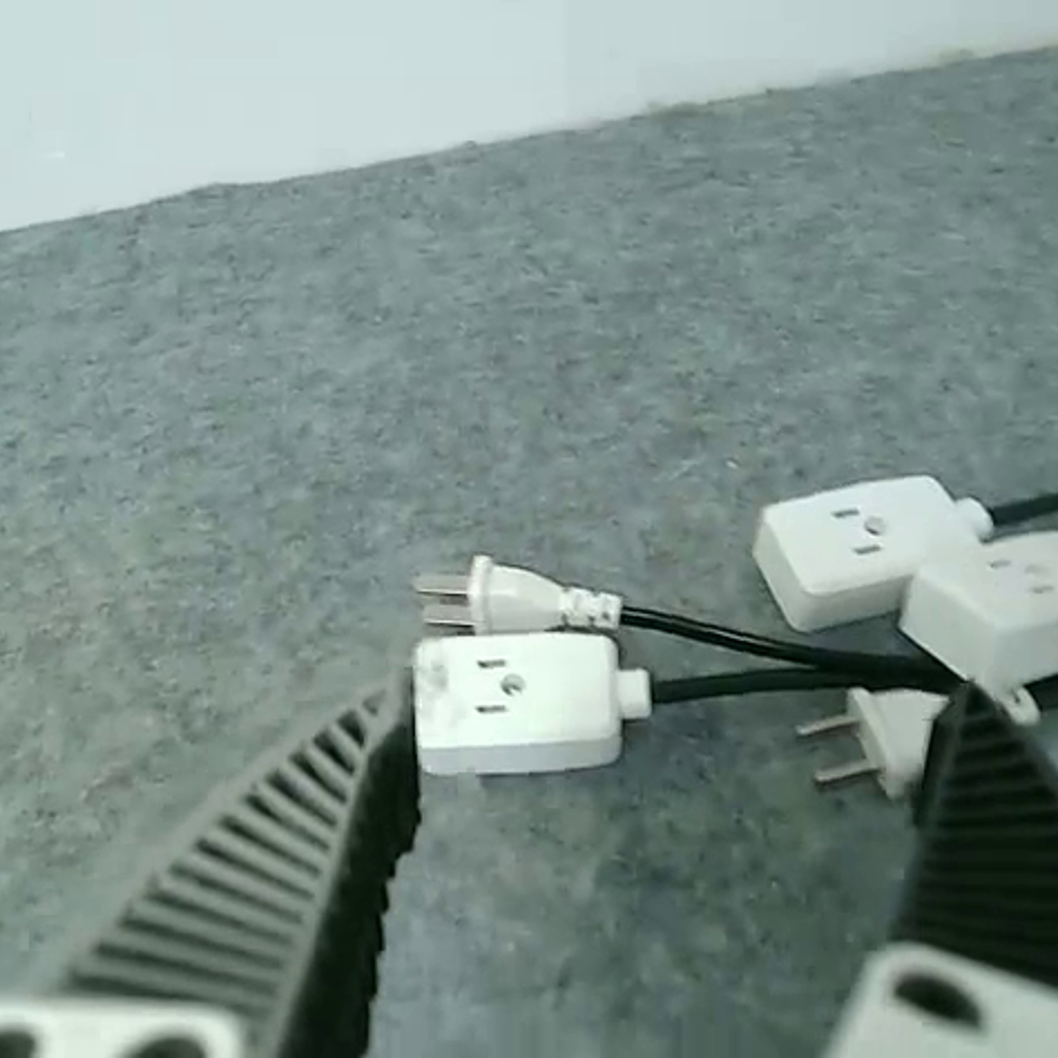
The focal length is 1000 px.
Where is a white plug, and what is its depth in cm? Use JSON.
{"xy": [838, 554], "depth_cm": 24.2}
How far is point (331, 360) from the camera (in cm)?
33.5
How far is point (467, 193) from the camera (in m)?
0.380
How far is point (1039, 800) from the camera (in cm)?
9.3
